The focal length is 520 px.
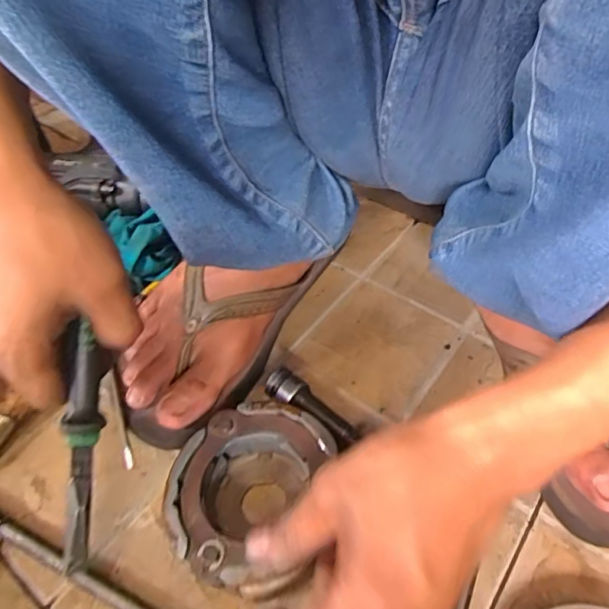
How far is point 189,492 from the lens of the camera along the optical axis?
1.033 ft

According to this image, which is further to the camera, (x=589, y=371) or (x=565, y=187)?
(x=589, y=371)

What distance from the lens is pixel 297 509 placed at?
10.41 inches

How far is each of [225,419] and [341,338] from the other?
0.387 ft

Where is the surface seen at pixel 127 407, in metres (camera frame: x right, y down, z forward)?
(-0.117, 0.068, 0.375)

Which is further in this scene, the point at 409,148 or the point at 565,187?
the point at 409,148

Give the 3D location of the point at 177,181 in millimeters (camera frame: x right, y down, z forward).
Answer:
(-59, -59, 246)

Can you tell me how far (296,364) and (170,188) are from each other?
19.7 centimetres

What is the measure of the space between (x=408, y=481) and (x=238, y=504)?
145 millimetres

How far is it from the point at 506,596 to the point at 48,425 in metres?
0.316

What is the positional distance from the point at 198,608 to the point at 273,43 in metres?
0.303

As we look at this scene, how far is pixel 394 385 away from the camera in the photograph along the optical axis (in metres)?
0.382

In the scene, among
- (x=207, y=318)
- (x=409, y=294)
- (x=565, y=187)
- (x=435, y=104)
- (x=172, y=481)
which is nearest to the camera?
(x=565, y=187)

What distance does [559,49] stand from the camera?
12.8cm

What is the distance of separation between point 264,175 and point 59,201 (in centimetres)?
12.1

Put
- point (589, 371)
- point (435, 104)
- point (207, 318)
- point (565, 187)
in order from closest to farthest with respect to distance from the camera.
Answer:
point (565, 187) → point (589, 371) → point (435, 104) → point (207, 318)

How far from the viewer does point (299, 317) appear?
431 mm

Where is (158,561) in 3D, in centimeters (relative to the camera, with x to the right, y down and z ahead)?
(-8.2, 14.7, 32.8)

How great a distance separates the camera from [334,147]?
34.6cm

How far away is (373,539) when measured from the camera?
22.9 cm

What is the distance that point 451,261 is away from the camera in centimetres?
34.3

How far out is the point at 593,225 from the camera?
0.507 ft

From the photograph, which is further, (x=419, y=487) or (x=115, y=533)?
(x=115, y=533)
